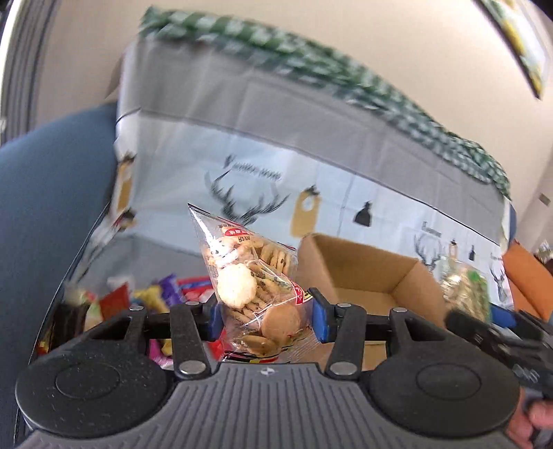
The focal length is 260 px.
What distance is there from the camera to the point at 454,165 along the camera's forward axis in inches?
28.67

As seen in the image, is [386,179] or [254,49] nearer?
[254,49]

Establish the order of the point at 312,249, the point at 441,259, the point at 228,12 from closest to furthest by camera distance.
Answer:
the point at 312,249
the point at 228,12
the point at 441,259

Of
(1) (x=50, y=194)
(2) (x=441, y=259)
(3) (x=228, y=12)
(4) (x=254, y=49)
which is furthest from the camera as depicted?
(2) (x=441, y=259)

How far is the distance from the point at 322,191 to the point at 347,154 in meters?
0.116

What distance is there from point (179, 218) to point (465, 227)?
39.52 inches

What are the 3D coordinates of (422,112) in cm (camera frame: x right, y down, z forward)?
(56.1, -43.6, 74.5)

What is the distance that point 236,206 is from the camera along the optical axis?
0.556 metres

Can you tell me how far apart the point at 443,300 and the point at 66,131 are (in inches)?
28.92

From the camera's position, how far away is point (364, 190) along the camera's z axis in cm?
64.8

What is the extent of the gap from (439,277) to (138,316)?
90.6 centimetres

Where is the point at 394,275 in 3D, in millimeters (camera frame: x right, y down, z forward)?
(264, 92, 495)

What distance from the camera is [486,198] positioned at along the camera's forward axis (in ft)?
2.751

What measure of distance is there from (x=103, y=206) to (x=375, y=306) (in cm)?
54.8

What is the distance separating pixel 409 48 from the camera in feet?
2.069

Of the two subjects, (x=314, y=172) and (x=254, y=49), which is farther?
(x=314, y=172)

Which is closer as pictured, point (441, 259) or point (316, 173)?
point (316, 173)

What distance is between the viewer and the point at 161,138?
48.7cm

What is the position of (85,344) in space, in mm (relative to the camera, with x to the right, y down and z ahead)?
(-58, 36, 60)

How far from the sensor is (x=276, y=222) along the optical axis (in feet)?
1.958

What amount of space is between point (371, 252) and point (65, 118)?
24.87 inches

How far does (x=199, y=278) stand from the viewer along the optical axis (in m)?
0.403

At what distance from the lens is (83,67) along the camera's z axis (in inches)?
19.61
